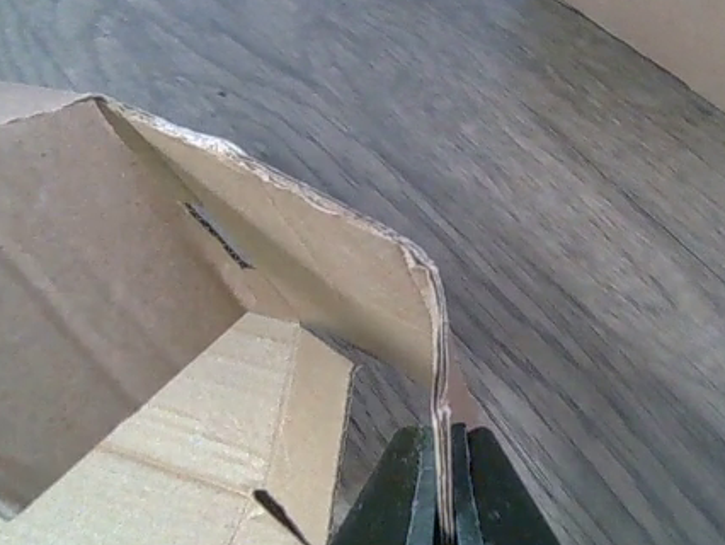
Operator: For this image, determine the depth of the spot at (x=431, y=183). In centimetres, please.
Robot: 26.3
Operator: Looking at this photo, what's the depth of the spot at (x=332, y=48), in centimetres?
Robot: 32.3
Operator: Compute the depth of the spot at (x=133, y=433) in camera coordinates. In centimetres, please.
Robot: 19.4
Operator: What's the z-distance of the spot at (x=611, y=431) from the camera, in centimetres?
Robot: 19.7
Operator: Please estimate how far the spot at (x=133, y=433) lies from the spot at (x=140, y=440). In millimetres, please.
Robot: 3
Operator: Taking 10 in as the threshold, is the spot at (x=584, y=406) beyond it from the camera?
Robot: No.
